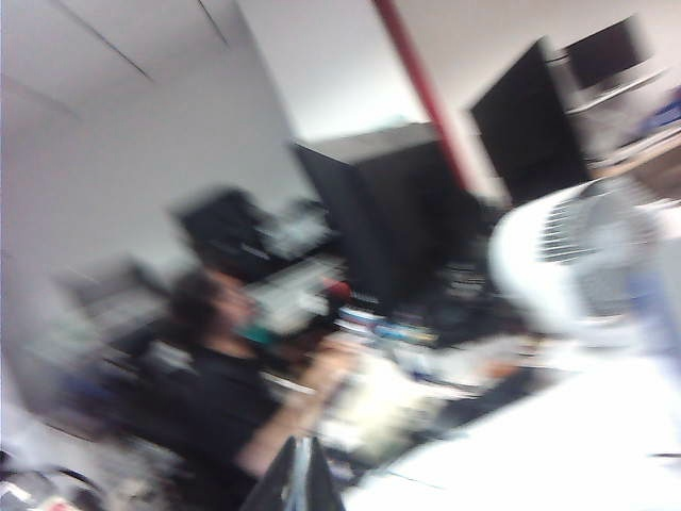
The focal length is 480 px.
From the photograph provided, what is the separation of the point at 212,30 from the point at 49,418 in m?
2.470

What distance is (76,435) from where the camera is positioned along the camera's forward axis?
2.449m

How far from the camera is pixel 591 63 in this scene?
318.9cm

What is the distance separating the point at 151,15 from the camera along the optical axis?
269.0 cm

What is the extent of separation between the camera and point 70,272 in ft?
10.644

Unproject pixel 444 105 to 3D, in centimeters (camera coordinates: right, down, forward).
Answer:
(63.2, -95.8, 314.0)

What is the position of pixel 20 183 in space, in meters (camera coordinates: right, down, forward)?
(-2.165, -0.467, 3.229)

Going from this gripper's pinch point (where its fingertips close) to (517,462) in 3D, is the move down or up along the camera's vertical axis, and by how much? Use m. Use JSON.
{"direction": "down", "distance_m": 0.186}

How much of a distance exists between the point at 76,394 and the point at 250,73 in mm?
2252

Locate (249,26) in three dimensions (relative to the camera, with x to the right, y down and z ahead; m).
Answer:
(-0.588, -1.381, 2.949)

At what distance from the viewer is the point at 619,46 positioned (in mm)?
3174

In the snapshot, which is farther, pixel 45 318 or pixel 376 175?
pixel 45 318

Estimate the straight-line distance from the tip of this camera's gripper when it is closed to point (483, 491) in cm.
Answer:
48.2

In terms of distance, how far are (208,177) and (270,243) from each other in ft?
2.089

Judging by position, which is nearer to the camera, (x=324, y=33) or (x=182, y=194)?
(x=324, y=33)

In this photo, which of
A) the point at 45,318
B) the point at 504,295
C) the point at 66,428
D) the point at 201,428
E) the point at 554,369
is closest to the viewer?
the point at 554,369

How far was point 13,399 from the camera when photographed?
2.764 m

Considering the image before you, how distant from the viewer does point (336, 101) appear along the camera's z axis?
9.667ft

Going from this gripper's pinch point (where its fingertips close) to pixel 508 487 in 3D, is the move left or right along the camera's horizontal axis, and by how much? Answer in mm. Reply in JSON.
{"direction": "right", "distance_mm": 172}

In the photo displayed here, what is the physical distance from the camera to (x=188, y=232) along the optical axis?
320.6 centimetres

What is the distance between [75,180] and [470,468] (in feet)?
11.231

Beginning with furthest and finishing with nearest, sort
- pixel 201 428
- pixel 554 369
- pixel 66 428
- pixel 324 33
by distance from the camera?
pixel 324 33, pixel 66 428, pixel 201 428, pixel 554 369

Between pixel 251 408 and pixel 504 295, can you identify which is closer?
pixel 504 295

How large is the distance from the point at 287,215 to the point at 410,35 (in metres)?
1.404

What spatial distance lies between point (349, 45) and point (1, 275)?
8.858 ft

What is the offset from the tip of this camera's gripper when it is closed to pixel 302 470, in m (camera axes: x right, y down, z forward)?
(0.001, 0.001, -0.011)

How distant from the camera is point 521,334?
978mm
